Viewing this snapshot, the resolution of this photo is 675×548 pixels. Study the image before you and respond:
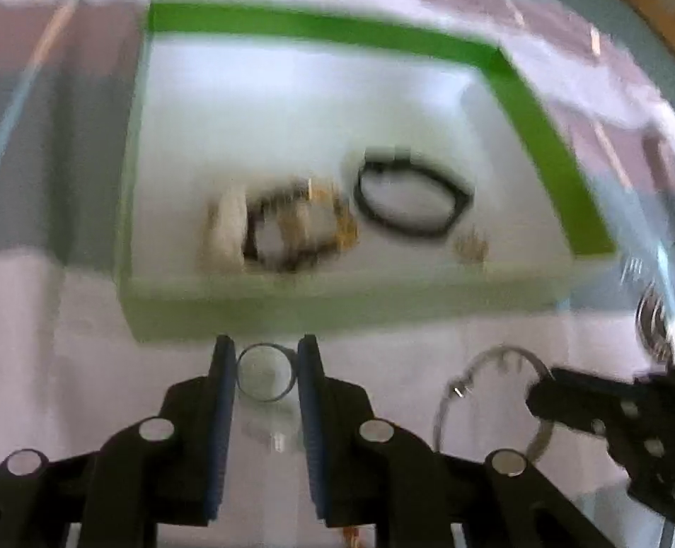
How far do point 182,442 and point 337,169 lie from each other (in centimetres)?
23.4

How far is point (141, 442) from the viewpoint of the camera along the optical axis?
7.0 centimetres

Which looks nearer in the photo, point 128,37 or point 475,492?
point 475,492

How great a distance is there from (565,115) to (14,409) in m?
0.555

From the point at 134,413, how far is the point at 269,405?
0.066 metres

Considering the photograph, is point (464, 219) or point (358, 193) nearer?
point (358, 193)

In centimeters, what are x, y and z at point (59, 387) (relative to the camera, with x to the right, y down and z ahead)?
(-12.9, 5.8, 17.1)

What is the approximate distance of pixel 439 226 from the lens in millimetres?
262

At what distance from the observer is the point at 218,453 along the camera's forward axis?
76mm

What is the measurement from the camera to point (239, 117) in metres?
0.279

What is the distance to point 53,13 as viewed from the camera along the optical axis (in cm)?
27.4

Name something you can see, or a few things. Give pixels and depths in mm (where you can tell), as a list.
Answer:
- small silver ring (264, 373)
- green box (335, 301): 180 mm

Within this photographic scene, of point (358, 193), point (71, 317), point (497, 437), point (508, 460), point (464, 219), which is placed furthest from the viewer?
point (464, 219)

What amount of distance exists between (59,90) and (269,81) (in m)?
0.157

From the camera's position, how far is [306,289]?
163mm

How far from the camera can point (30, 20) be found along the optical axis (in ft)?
0.872

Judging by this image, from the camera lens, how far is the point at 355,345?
0.234m

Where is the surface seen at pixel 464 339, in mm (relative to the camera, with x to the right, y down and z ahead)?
(78, 40, 257)
